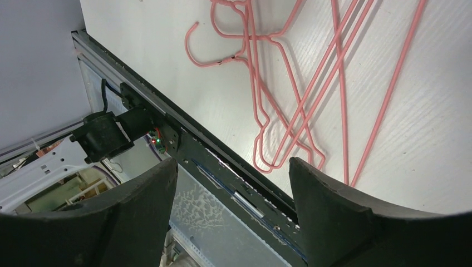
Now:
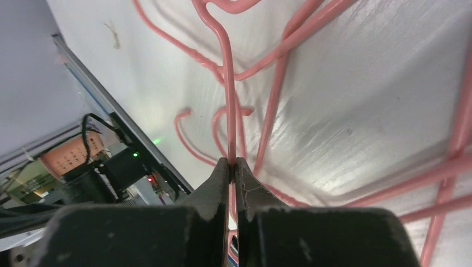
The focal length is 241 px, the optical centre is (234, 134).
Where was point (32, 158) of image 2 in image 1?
[39, 147]
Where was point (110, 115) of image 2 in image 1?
[120, 85]
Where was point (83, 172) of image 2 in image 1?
[104, 114]
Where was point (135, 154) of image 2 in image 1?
[144, 109]
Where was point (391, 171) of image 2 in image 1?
out of view
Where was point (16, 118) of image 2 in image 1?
[31, 106]
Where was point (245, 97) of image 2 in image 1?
out of view
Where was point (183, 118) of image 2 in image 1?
[191, 35]
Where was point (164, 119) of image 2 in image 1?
[175, 49]
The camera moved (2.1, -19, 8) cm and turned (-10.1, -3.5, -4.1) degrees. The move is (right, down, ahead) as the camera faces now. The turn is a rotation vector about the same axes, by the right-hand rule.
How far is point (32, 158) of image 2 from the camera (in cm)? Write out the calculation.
In image 1: (39, 147)
Lens distortion: small
Corrected for the turn = (39, 147) rotated by (10.1, 3.5, 4.1) degrees = (61, 92)
Shift in y = 92 - 158 = -66 px
Pixels from centre = 92 - 134 = -42 px
Depth = (focal length · move down - pixels from centre · move ahead) / shift = (241 · (-19) - (-42) · 8) / (-66) = (-4579 - (-336)) / (-66) = -4243 / (-66) = 64.3 cm
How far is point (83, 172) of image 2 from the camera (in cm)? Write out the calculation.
In image 1: (104, 114)
Lens distortion: small
Corrected for the turn = (104, 114) rotated by (10.1, 3.5, 4.1) degrees = (122, 63)
Shift in y = 63 - 172 = -109 px
Pixels from centre = 63 - 134 = -71 px
Depth = (focal length · move down - pixels from centre · move ahead) / shift = (241 · (-19) - (-71) · 8) / (-109) = (-4579 - (-568)) / (-109) = -4011 / (-109) = 36.8 cm
